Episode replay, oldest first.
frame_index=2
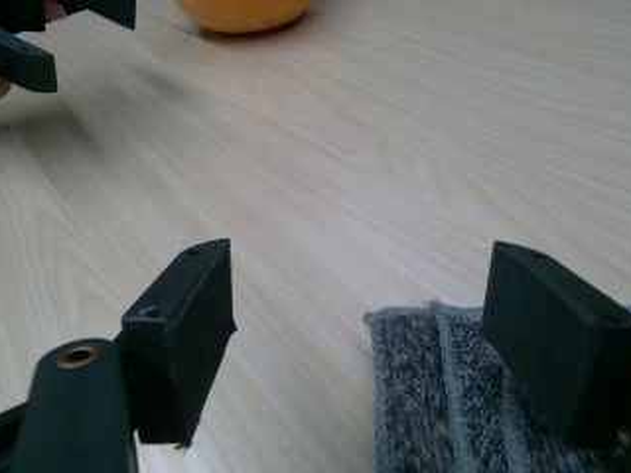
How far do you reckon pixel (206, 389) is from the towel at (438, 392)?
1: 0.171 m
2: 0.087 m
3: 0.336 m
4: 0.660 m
2
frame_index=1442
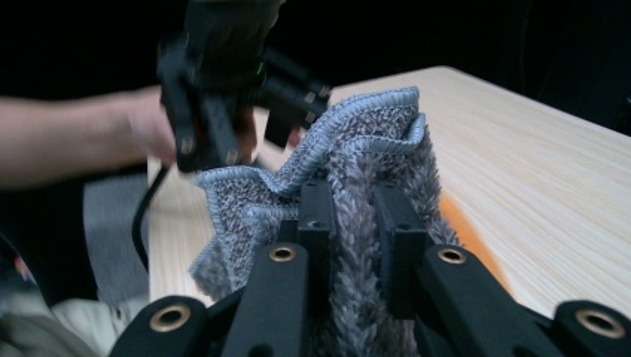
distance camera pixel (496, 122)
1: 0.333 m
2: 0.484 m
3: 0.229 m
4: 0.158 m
2
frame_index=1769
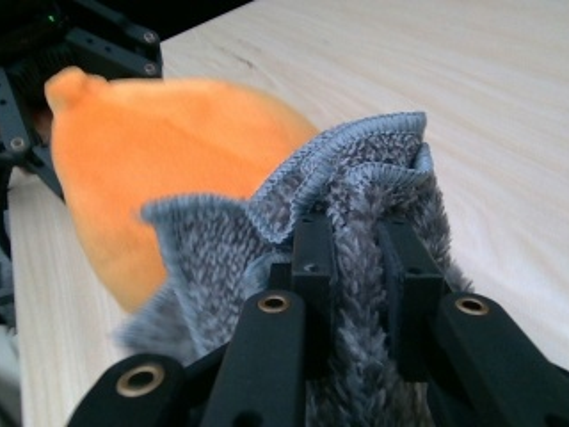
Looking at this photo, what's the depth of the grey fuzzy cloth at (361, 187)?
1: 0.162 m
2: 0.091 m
2
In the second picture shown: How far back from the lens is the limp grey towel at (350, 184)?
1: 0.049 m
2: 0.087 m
2
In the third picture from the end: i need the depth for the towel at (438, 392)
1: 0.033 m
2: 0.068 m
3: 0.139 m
3
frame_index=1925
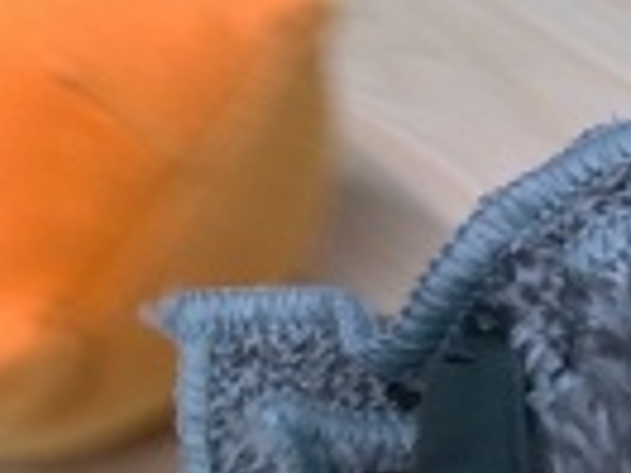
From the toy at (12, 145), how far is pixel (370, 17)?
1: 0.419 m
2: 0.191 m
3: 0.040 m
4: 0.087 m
2
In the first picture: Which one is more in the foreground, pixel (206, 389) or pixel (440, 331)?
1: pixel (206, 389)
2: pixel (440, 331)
1
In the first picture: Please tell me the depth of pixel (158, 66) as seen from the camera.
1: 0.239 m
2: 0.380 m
2
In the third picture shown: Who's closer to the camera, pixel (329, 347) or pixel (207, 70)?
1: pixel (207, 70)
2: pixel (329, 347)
2
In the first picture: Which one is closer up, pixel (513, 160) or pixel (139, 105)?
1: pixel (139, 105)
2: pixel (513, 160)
2
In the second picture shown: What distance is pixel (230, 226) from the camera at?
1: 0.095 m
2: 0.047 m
1
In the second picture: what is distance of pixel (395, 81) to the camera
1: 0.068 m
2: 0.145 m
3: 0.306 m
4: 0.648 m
4
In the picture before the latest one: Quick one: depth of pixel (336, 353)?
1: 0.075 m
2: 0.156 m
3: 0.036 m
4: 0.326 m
1
